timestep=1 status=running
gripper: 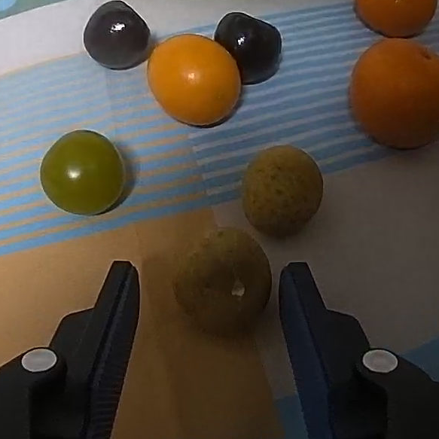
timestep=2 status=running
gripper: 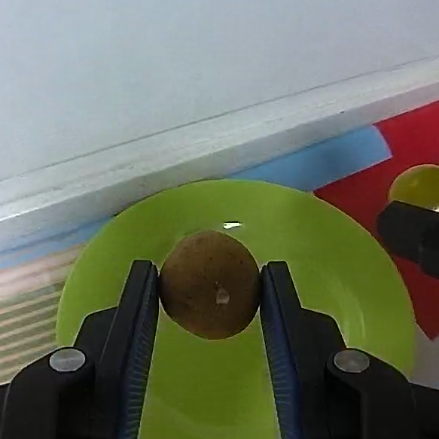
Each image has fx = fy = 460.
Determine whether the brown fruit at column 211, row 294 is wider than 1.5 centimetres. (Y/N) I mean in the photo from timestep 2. Y
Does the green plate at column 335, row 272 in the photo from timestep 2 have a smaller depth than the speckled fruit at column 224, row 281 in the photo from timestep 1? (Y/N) N
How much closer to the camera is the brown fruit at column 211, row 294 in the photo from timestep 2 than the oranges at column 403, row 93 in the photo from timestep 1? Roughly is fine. 4 centimetres
